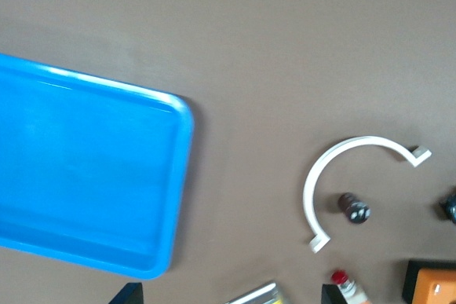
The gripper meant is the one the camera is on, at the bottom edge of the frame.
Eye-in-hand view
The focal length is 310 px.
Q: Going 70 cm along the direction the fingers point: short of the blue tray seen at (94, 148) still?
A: no
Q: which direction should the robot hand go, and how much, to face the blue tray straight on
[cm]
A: left by 20.9 and up by 9.1
